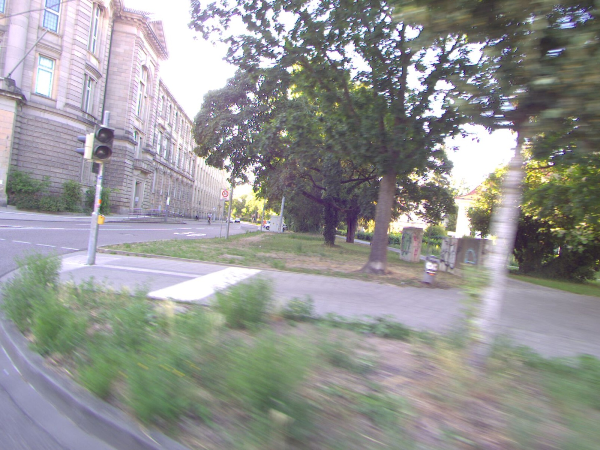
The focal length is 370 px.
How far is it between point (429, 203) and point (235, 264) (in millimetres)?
9687

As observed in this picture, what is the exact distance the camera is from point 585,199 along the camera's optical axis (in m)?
10.3

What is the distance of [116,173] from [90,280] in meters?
30.4

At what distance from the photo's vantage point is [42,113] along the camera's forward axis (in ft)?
87.9

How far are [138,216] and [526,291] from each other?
34310 mm

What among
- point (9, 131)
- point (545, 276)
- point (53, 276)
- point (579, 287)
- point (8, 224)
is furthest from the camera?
point (9, 131)

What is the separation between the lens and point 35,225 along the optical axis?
17570 mm

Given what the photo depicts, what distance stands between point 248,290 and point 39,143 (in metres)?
26.3

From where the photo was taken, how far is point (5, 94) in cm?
2418

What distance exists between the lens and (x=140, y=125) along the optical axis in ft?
130

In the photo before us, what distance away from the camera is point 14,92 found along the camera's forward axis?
2480 cm

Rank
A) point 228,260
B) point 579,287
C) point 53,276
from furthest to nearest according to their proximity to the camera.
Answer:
point 579,287 > point 228,260 > point 53,276

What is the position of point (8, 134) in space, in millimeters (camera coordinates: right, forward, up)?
(-18168, 24625, 5455)

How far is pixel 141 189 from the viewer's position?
39.6 metres

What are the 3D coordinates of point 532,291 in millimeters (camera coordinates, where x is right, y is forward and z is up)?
(7602, 11569, -2086)

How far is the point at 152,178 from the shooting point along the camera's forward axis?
4607cm

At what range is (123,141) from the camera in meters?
34.6

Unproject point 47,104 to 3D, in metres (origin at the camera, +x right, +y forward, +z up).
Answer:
(-17.56, 27.38, 8.07)

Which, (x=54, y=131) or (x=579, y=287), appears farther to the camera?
(x=54, y=131)

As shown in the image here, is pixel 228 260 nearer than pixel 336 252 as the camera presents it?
Yes

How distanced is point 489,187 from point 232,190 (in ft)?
51.5

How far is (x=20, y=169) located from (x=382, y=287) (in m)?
27.2
